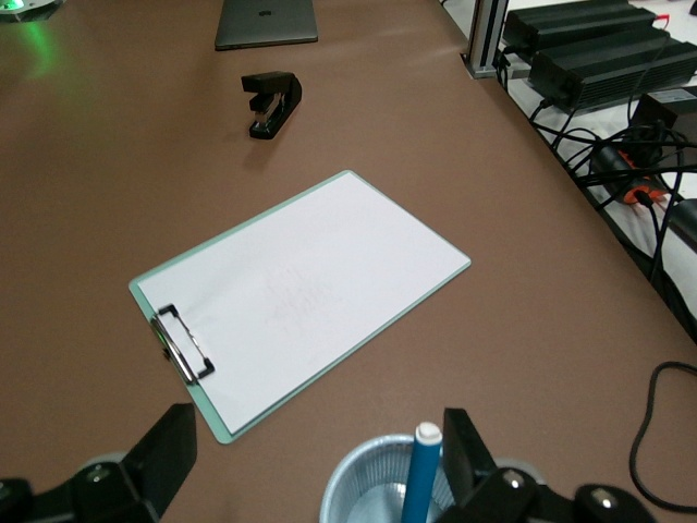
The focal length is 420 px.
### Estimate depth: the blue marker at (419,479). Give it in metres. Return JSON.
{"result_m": 0.23}

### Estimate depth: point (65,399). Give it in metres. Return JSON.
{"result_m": 0.37}

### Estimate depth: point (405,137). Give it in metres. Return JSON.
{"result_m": 0.63}

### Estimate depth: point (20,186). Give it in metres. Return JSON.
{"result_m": 0.57}

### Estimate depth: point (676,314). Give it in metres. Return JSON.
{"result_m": 0.42}

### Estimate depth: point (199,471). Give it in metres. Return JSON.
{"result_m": 0.33}

